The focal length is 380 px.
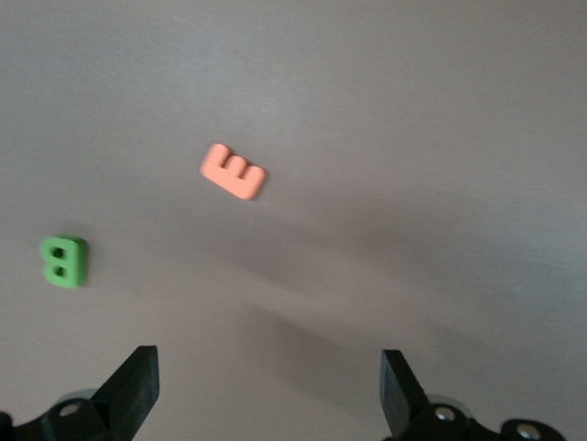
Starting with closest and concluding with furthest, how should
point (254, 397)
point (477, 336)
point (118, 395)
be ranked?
point (118, 395) → point (477, 336) → point (254, 397)

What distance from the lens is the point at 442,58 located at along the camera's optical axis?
193mm

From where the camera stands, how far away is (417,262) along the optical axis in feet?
0.691

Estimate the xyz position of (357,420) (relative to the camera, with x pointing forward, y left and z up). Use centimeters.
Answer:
(23.0, -3.9, -12.3)

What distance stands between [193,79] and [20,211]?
14.2cm

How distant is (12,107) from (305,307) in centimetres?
21.5

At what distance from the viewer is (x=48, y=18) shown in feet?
0.715

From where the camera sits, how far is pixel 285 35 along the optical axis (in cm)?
20.2

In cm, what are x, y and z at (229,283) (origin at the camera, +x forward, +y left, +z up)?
(22.7, 3.9, -3.8)

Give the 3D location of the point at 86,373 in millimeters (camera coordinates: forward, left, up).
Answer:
(251, 139, -102)

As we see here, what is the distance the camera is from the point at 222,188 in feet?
0.720

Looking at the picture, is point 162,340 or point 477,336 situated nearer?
point 477,336

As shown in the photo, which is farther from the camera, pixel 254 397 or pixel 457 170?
pixel 254 397

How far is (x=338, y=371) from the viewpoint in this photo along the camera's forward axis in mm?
226

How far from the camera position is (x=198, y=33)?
20.8 cm

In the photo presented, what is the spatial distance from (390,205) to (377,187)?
0.012m

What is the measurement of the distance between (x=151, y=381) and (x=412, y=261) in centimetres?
14.4

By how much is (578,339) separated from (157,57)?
28.1 cm

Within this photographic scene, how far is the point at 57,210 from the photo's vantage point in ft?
0.774

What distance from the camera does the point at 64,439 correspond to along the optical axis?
0.315ft

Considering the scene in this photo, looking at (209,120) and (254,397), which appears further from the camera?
(254,397)

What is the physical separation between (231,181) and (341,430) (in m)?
0.166

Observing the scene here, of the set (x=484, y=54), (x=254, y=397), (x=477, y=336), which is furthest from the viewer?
(x=254, y=397)
